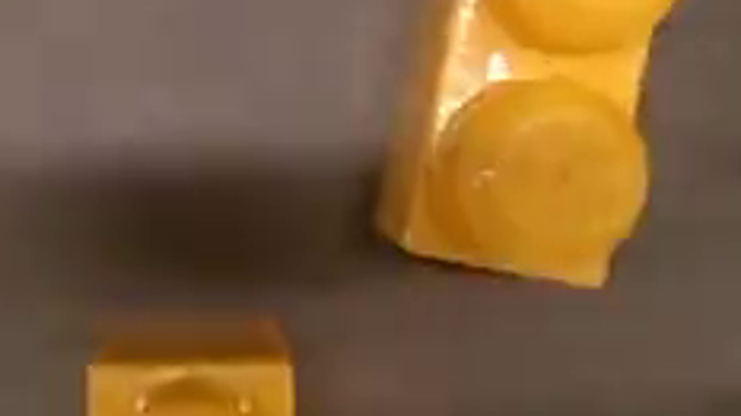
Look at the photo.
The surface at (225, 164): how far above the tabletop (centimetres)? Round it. 0 centimetres
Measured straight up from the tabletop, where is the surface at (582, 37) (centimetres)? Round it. 5 centimetres
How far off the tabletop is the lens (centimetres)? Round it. 22 centimetres
